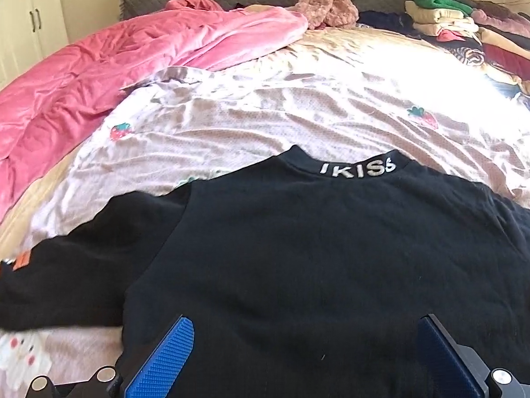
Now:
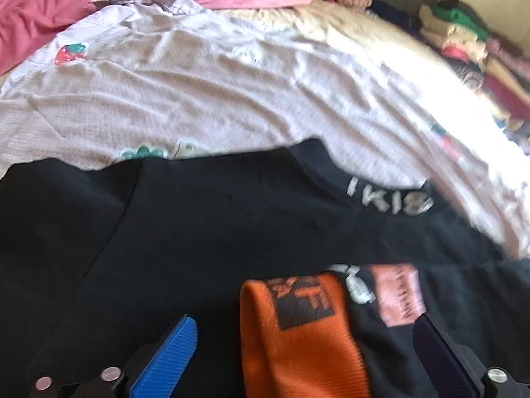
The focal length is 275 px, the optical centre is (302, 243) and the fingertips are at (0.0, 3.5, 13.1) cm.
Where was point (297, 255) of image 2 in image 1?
[288, 213]
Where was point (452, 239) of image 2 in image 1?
[423, 185]
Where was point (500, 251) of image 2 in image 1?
[480, 187]
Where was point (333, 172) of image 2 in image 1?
[309, 162]
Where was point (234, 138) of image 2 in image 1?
[246, 160]
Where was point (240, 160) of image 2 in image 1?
[248, 170]
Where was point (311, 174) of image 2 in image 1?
[293, 166]
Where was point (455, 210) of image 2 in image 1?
[423, 165]
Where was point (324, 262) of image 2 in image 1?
[307, 214]
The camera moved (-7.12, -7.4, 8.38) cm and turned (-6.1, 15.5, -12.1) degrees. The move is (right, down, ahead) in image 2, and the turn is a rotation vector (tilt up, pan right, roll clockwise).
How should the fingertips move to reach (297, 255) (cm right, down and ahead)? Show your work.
Match in image 1: (288, 213)
Lens distortion: small
Without the rotation = (288, 213) rotated by (6.1, -15.5, 12.1) degrees = (220, 170)
Shift in y = 170 − 255 = -85 px
Pixels from centre = 170 − 243 = -73 px
Depth = (focal length × move down − pixels from centre × move ahead) ÷ shift = (275 × (-7.4) − (-73) × 8.38) ÷ (-85) = (-2035 − (-611.74)) ÷ (-85) = -1423.26 ÷ (-85) = 16.7 cm
Right of the camera = (x − centre x) × depth ÷ focal length = (297 − 302) × 16.7 ÷ 275 = -0.3 cm
Down from the camera = (y − centre y) × depth ÷ focal length = (255 − 243) × 16.7 ÷ 275 = 0.7 cm
Offset = (right, down, depth) − fingertips = (-0.3, 0.7, 16.7) − (0.0, 3.5, 13.1) = (-0.3, -2.8, 3.6) cm
Between the fingers? no
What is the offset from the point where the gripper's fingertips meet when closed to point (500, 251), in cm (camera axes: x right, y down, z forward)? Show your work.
Match in image 1: (480, 187)
Lens distortion: too large to triangulate
Depth ≈ 24.8 cm
Right of the camera ≈ 22.1 cm
Down from the camera ≈ 0.8 cm
Offset = (right, down, depth) − fingertips = (22.1, 0.8, 24.8) − (0.0, 3.5, 13.1) = (22.1, -2.7, 11.7) cm
Between the fingers? no
